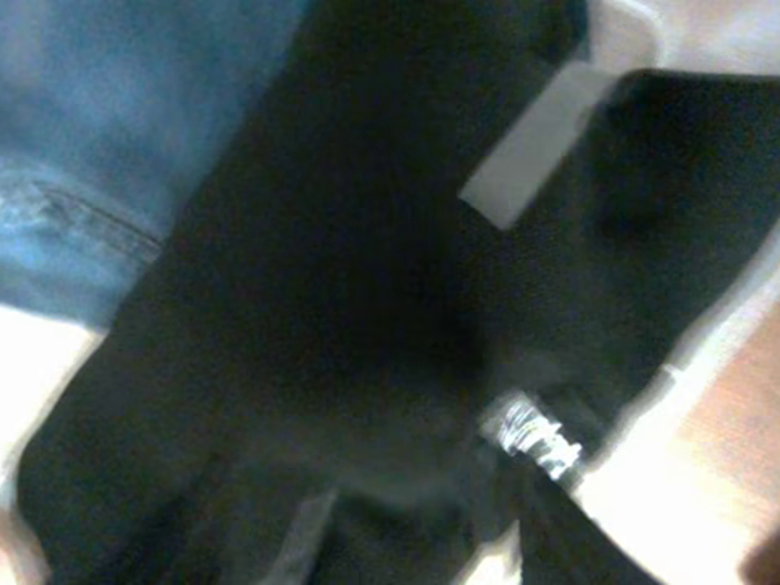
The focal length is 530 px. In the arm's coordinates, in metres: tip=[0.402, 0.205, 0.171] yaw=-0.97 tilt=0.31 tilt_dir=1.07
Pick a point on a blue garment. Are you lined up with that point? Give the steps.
Blue garment: at (36, 114)
Going straight down, the gripper lands at: (400, 306)
Gap right in the picture ≈ -0.116 m
Gap up in the picture ≈ 0.081 m
Picture right, in the arm's axes = (cos(yaw), sin(yaw)) = (cos(-0.97), sin(-0.97)) = (0.565, -0.825)
Picture up, in the arm's axes = (-sin(yaw), cos(yaw)) = (0.825, 0.565)
Move = gap right · picture right + gap up · picture up = -0.116 · (0.565, -0.825) + 0.081 · (0.825, 0.565) = (0.001, 0.141) m
Goal = tip + move = (0.402, 0.205) + (0.001, 0.141) = (0.403, 0.346) m
Distance to move = √(0.001² + 0.141²) = 0.141 m
Lined up (within 0.02 m)? 0.141 ≥ 0.02, so no
